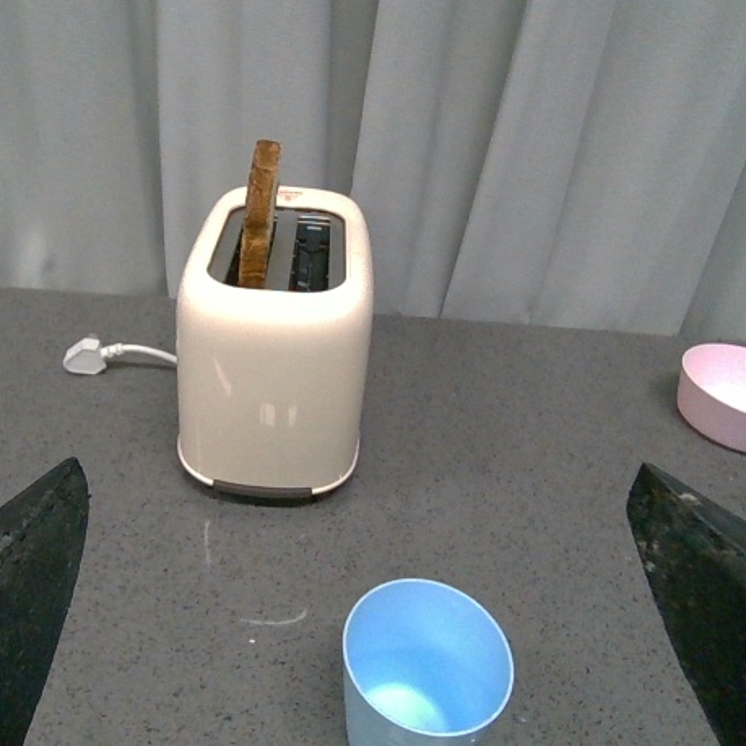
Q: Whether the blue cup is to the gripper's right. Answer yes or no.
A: yes
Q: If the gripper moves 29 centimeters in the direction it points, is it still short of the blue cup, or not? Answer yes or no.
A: no
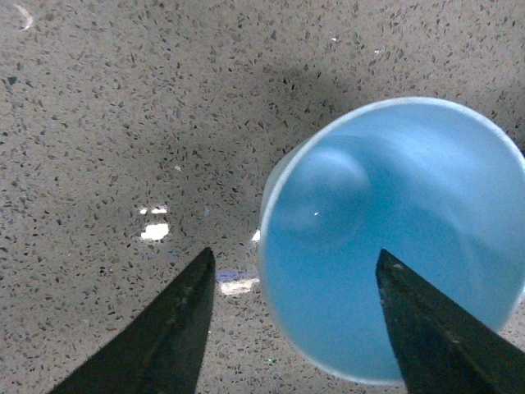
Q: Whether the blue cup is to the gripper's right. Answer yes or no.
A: yes
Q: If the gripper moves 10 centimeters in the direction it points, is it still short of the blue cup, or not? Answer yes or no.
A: no
